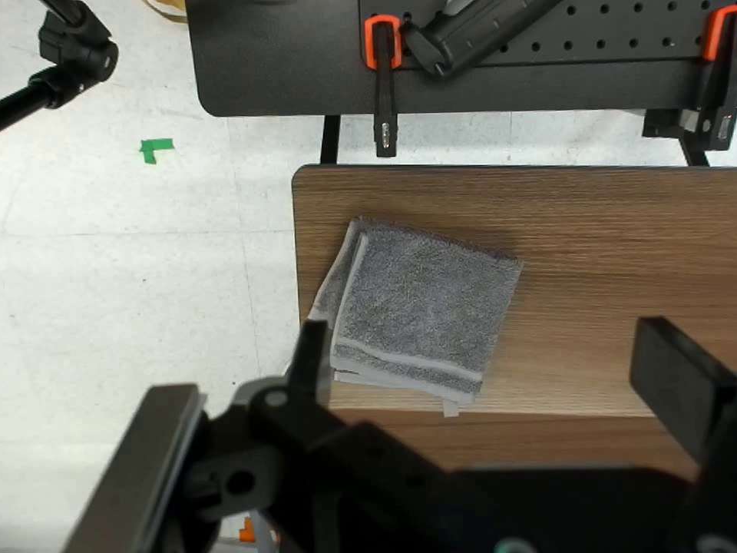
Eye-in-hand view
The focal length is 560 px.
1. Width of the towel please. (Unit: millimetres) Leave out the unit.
185
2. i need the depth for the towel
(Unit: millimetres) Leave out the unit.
552
